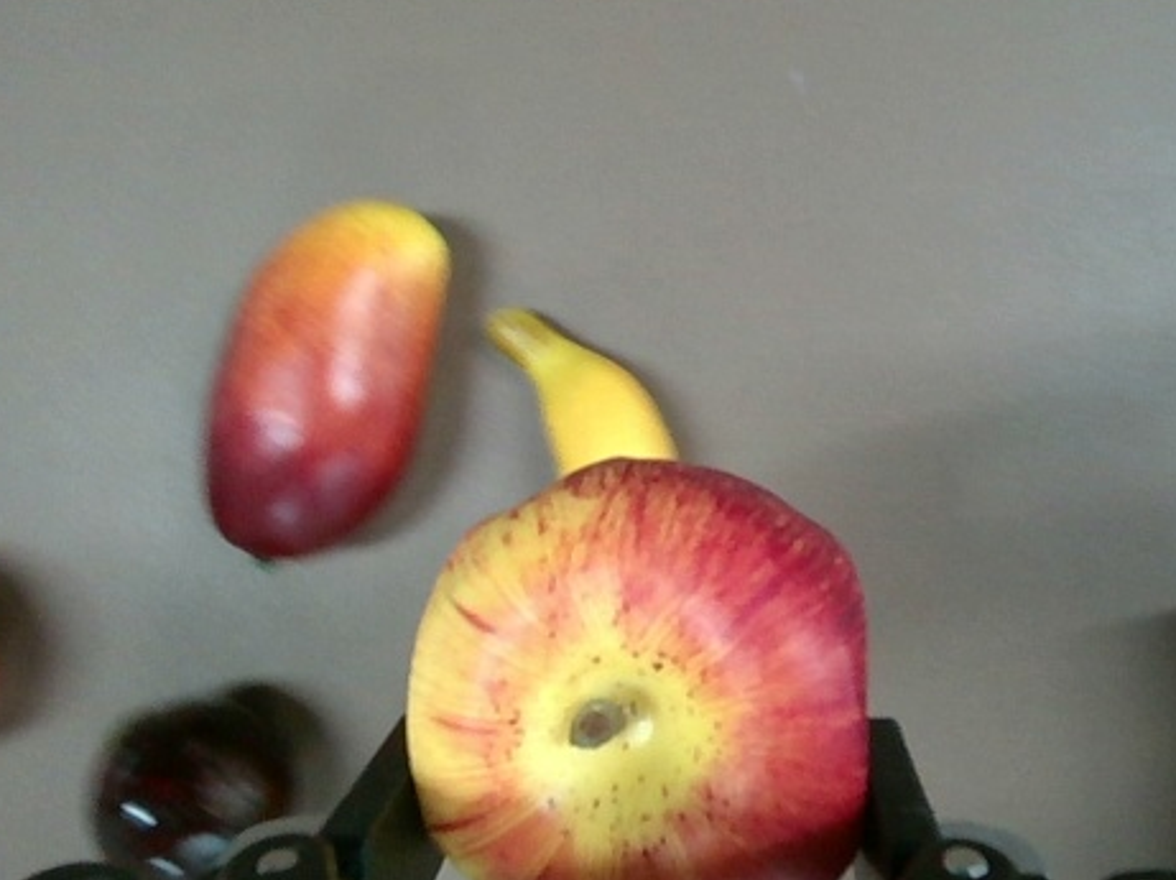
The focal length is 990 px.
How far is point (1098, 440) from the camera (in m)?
0.353
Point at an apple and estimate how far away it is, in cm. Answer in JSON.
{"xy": [636, 684], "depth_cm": 12.5}
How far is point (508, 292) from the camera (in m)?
0.353
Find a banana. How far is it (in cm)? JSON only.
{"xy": [603, 417], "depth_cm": 32.1}
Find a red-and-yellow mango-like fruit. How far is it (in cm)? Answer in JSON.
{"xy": [335, 327], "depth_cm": 30.1}
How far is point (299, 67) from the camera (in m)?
0.352
